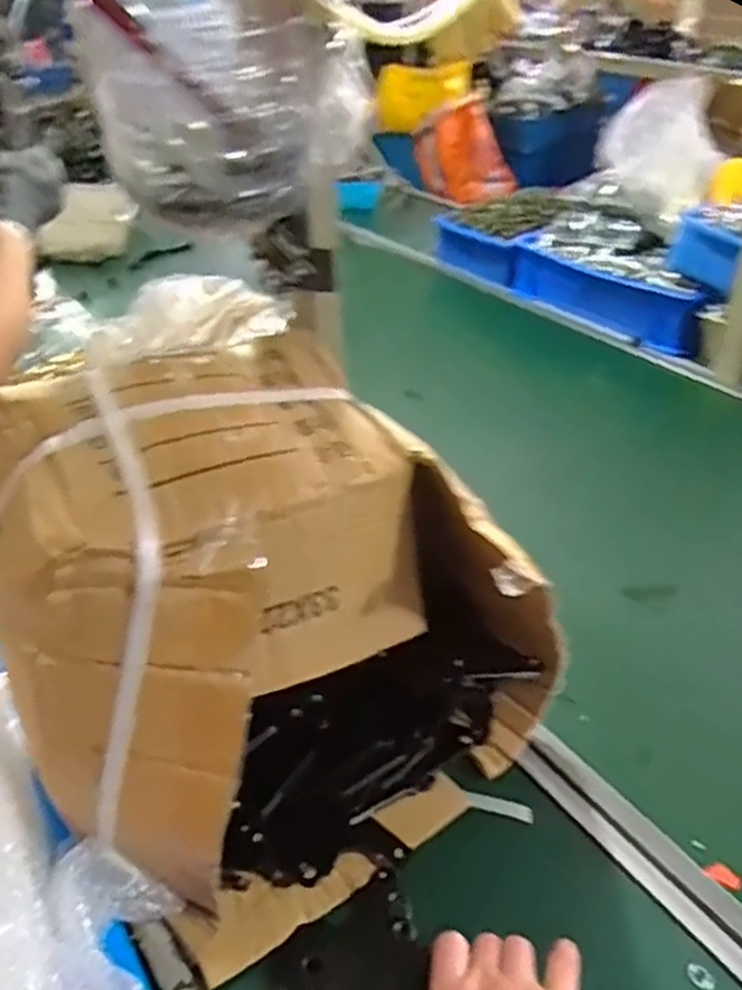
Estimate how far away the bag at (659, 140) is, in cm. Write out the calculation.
Edges: (669, 78), (669, 222)
Actual span: about 21.3 cm
Apparent span = 222 - 78 = 144 px
Focal length: about 760 px
Depth = focal length * actual span / apparent span = 760 * 21.3 / 144 = 112.4 cm
